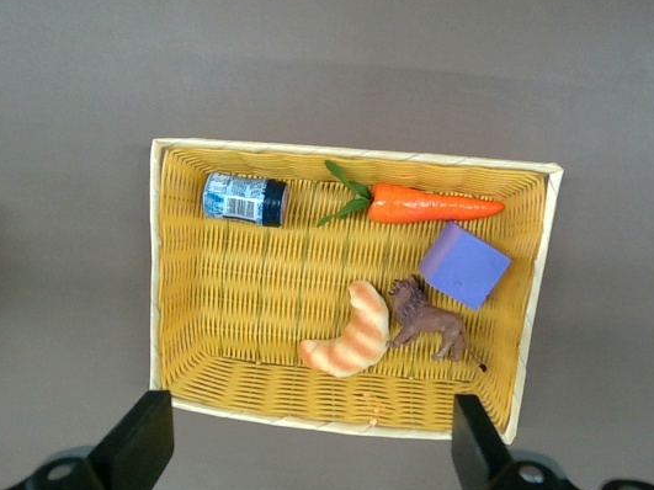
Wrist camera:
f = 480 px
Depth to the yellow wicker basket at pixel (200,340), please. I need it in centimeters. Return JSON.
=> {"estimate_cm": 55.7}
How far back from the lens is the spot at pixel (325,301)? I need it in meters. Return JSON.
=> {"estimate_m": 0.539}
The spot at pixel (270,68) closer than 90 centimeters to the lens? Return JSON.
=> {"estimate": true}
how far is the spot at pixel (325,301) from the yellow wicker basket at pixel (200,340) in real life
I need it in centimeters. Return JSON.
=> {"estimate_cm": 15.2}
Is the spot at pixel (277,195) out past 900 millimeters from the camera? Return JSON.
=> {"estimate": false}
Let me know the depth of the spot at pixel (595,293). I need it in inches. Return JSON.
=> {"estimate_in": 20.2}
